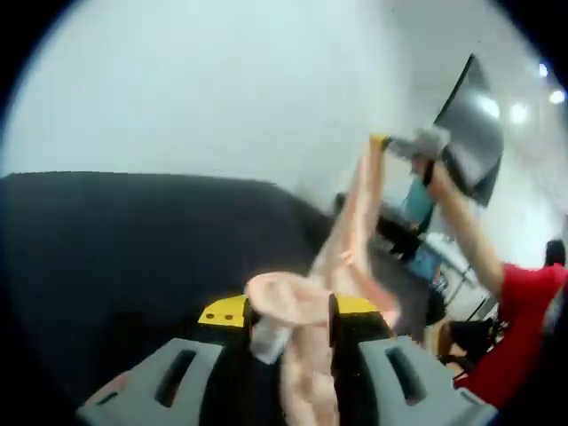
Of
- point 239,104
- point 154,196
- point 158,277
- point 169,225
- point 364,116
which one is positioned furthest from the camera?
point 364,116

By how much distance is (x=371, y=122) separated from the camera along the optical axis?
101.1 centimetres

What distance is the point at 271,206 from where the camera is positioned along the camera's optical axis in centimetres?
50.3

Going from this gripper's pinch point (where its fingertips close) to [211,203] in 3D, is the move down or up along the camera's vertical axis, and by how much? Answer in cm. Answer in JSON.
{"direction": "up", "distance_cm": 7.3}

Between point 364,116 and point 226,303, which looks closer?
point 226,303

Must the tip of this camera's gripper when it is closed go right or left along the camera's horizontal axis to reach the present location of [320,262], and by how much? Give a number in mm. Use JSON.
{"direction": "right", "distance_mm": 56}

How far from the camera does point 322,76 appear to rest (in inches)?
24.00

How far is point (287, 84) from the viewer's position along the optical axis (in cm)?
54.7

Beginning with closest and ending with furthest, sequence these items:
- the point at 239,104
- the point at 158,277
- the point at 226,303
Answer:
1. the point at 226,303
2. the point at 158,277
3. the point at 239,104

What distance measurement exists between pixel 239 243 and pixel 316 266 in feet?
0.433

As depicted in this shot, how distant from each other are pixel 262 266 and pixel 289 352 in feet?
0.454

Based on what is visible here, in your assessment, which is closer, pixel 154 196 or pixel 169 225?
pixel 169 225

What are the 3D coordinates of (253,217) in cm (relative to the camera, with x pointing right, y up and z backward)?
(-7.6, -0.8, -40.1)

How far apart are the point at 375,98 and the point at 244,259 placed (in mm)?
1170

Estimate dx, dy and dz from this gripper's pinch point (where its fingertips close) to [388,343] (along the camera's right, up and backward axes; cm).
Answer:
(4.3, -0.2, 7.0)

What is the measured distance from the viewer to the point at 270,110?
57.2 centimetres

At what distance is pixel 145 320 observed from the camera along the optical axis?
0.375ft

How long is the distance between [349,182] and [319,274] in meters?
1.049

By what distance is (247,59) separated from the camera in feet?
1.339

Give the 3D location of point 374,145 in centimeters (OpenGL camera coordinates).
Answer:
(21.6, 17.2, -41.3)

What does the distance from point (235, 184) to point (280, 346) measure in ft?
1.628

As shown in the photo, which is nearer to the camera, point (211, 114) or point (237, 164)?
point (211, 114)

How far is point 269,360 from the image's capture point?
0.436 feet

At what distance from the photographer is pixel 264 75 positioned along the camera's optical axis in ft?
1.566

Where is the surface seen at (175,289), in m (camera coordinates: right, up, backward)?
(-0.123, -0.082, -0.165)

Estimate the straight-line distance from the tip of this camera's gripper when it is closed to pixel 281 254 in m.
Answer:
0.193

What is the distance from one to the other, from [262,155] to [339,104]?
18.31 inches
